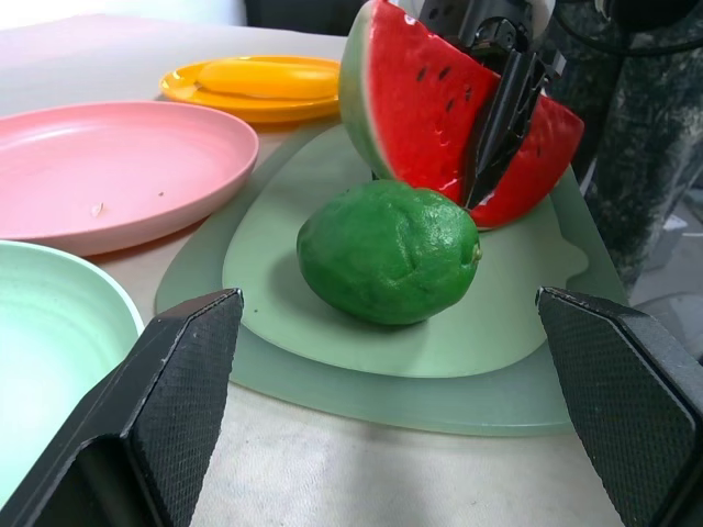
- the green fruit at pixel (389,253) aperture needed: 6.5 cm
